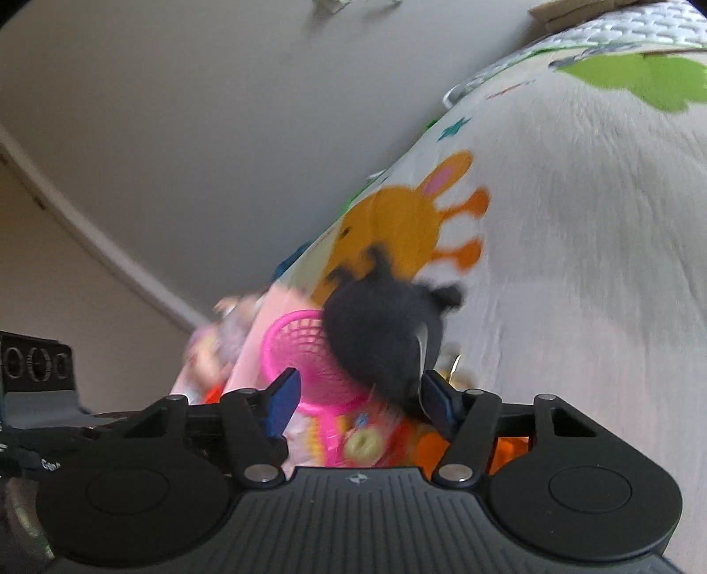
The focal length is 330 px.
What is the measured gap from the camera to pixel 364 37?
68.4cm

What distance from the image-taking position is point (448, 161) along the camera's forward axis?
26.7cm

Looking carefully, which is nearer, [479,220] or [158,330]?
[479,220]

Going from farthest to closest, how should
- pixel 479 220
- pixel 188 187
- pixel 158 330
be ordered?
pixel 158 330
pixel 188 187
pixel 479 220

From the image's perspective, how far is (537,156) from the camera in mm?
190

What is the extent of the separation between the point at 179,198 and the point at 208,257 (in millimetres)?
289

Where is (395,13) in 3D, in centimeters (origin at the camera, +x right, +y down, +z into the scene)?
(8.7, -74.0, 62.3)

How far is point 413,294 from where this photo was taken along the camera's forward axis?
153mm

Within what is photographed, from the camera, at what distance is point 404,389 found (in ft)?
0.43

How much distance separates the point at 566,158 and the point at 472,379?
0.15 m

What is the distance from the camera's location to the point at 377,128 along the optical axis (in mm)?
868

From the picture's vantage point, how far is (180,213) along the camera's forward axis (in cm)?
113.3

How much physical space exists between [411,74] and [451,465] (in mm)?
941

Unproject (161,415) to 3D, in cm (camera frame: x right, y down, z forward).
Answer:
(-5.2, 3.1, 6.9)

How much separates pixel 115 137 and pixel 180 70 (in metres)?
0.42

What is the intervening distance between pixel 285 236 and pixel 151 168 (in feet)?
2.02

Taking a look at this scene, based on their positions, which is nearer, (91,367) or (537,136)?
(537,136)

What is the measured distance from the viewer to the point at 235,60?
74.5 centimetres

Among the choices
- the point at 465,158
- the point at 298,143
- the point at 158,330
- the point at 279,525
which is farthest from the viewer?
the point at 158,330

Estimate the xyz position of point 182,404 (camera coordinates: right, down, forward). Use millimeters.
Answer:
(-48, 29, 75)

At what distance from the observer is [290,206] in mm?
1084

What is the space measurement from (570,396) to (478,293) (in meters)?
0.09

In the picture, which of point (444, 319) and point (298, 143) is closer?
point (444, 319)
